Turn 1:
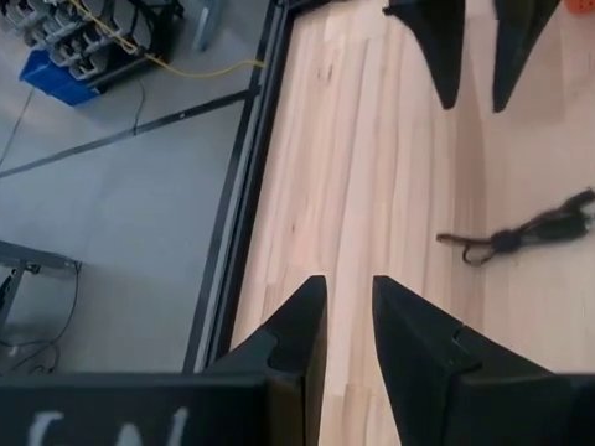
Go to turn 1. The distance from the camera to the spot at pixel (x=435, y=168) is 15.2 in.
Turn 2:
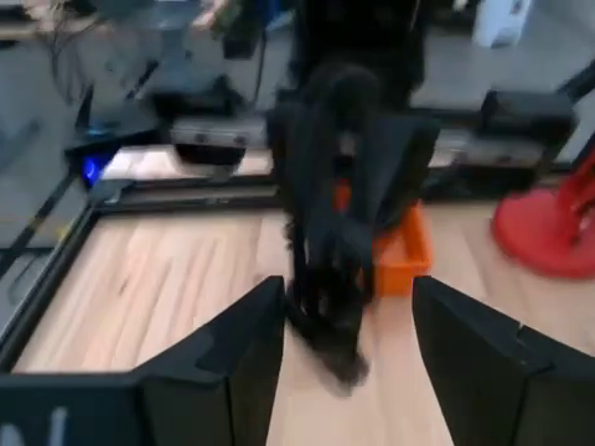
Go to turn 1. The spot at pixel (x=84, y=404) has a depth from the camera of 1.4 in.
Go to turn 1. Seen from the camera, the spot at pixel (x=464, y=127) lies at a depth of 15.1 in.
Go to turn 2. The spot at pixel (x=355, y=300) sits 5.4 in from the camera.
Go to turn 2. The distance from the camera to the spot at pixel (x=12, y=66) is 136.9 in.
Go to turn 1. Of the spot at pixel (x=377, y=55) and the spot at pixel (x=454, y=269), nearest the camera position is the spot at pixel (x=454, y=269).
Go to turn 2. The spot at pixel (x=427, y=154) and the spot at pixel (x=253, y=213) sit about 17.6 in from each other.
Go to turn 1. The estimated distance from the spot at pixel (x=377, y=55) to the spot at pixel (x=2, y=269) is 124.4 in.
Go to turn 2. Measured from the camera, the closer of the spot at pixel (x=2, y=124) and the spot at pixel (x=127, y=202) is the spot at pixel (x=127, y=202).
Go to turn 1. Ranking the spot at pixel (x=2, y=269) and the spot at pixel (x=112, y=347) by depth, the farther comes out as the spot at pixel (x=2, y=269).
